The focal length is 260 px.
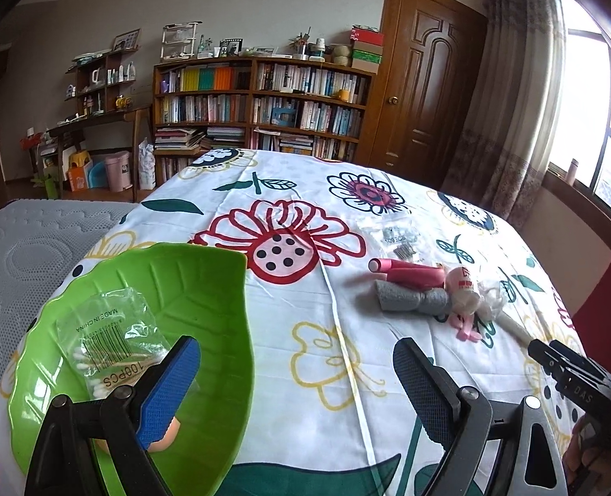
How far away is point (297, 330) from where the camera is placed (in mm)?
201

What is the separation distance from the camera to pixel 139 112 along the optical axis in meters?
1.410

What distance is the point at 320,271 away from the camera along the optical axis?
0.259 metres

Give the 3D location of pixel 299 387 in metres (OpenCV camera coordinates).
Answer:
(-0.004, 0.099, 0.162)

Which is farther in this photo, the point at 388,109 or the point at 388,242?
the point at 388,109

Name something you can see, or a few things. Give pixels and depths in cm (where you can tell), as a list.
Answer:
- wooden door (427, 89): 155.5 cm
- barcode (403, 251): 31.0 cm
- pink foam roll (407, 271): 23.6 cm
- grey mattress (24, 251)
- green leaf-shaped bowl (208, 292): 19.8 cm
- grey foam roll (411, 298): 22.3 cm

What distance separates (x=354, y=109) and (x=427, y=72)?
729 mm

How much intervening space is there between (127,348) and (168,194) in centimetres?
27.1

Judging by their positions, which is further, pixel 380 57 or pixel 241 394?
pixel 380 57

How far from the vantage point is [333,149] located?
176.3 centimetres

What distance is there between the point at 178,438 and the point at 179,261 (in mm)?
141

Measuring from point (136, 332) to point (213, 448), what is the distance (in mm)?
93

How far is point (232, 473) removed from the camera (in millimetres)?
105

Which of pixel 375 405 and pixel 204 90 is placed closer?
pixel 375 405

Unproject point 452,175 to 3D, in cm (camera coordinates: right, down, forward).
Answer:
(113.7, -58.3, 170.2)

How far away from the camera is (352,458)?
12.4 centimetres

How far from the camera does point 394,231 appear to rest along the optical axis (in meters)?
0.347

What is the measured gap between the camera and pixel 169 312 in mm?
186
